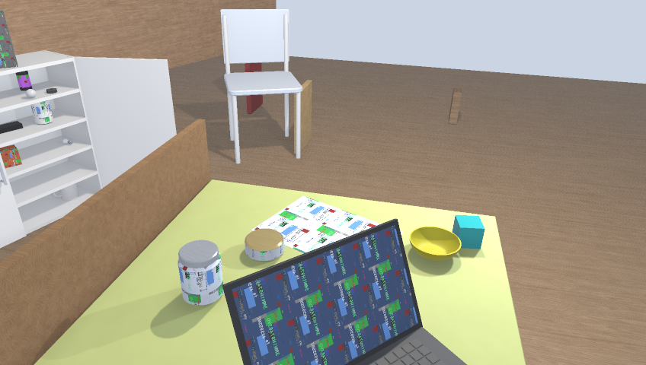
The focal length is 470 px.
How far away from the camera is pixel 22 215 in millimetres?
2255

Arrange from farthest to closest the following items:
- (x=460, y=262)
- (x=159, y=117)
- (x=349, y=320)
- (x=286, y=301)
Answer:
(x=159, y=117), (x=460, y=262), (x=349, y=320), (x=286, y=301)

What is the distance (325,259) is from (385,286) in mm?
128

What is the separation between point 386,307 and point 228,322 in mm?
285

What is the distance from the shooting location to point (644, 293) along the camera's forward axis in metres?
1.892

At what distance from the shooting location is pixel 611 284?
1.942 m

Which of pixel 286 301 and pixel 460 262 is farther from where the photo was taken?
pixel 460 262

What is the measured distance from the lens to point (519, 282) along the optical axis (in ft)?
6.346

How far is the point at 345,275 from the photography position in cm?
74.7

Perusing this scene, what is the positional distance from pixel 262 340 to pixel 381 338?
21.7cm

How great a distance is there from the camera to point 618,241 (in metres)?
2.227

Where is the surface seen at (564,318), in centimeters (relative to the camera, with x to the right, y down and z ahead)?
(91.0, 51.1, 175.5)

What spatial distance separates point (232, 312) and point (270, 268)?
3.16 inches

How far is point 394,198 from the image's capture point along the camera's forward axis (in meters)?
2.537

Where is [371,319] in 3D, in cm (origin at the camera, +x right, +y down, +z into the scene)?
(8.0, 22.7, 76.9)

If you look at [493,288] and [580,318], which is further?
[580,318]

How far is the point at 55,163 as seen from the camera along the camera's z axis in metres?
2.428
